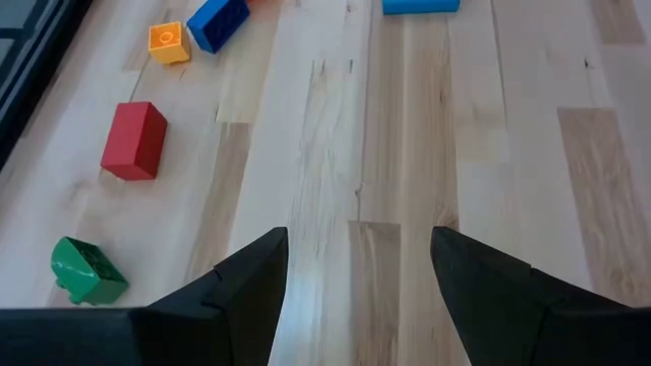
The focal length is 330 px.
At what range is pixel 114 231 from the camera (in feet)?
0.874

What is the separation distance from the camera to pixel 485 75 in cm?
30.0

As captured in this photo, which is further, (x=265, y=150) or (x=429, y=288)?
(x=265, y=150)

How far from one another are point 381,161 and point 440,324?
13.0 centimetres

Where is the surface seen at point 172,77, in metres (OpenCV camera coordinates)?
(-0.156, -0.108, 0.326)

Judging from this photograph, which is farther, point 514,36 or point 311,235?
point 514,36

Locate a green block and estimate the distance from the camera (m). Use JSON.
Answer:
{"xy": [87, 271], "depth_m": 0.222}

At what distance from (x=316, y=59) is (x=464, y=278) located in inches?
11.15

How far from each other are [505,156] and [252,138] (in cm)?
21.3

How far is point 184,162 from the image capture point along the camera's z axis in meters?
0.287

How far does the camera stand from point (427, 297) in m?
0.230

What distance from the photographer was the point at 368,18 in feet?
1.110

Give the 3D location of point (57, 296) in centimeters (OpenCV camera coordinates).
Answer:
(-20.7, 8.4, 24.9)

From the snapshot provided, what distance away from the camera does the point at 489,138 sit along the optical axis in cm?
27.5

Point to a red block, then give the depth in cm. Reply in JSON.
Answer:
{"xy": [133, 139], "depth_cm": 26.4}

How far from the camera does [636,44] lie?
0.989ft

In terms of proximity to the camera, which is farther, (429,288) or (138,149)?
(138,149)

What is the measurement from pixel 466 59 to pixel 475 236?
0.562ft

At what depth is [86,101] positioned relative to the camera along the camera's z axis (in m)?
0.322
